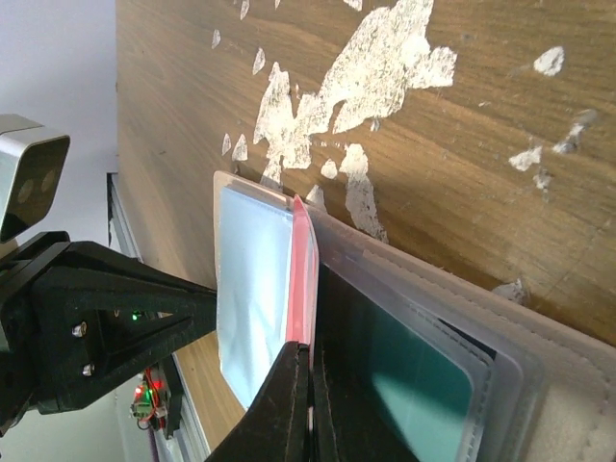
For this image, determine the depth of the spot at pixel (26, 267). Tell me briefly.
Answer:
It's 16.5 centimeters away.
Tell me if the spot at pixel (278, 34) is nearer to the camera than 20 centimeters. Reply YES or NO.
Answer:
YES
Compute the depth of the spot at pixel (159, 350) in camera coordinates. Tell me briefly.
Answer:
Approximately 18.3 centimeters.
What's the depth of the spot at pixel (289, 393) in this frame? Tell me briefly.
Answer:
Roughly 6.7 centimeters from the viewpoint.
